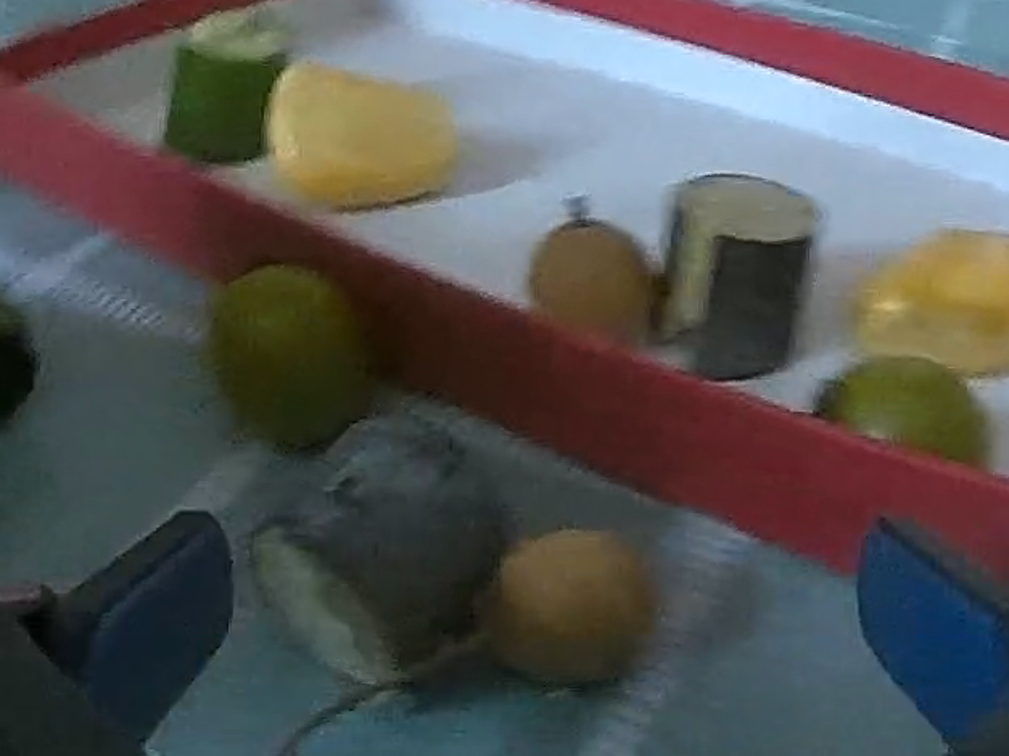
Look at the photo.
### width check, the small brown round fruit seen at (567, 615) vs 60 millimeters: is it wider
No

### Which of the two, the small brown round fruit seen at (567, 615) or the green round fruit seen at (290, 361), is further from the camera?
The green round fruit

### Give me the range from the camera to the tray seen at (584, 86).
41.1 centimeters

